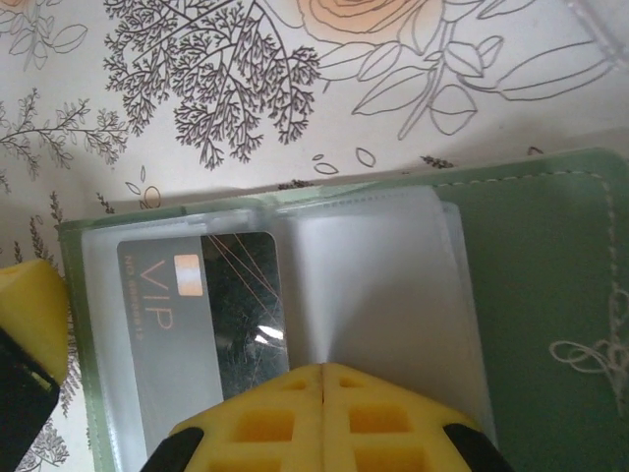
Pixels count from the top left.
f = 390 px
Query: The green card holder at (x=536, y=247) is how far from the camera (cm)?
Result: About 7 cm.
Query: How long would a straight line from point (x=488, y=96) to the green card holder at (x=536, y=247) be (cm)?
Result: approx 3 cm
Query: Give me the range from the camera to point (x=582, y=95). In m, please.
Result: It's roughly 0.07 m from the lens.
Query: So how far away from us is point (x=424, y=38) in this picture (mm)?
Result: Close to 79 mm.
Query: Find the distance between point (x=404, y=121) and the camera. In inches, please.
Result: Depth: 3 in.
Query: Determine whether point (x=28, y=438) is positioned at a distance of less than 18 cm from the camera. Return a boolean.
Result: true
